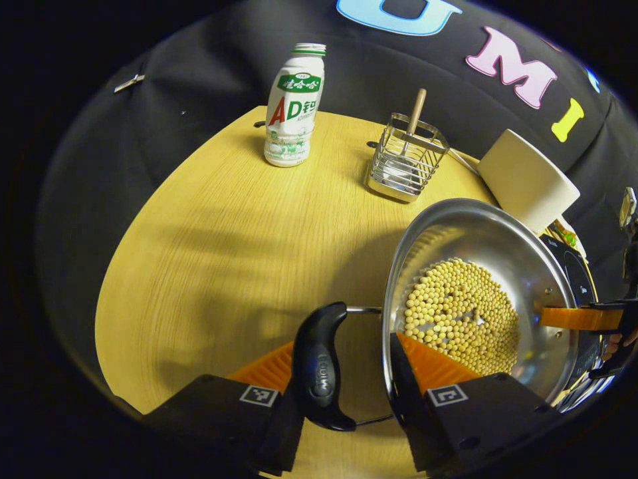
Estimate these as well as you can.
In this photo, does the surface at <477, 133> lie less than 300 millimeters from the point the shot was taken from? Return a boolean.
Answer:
False
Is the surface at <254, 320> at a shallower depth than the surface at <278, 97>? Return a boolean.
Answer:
True
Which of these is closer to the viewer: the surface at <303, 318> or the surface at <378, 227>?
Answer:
The surface at <303, 318>, I think.
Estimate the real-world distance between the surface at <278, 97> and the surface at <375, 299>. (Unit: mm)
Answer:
About 254 millimeters apart.
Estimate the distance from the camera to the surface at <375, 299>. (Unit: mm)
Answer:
The depth is 174 millimeters.
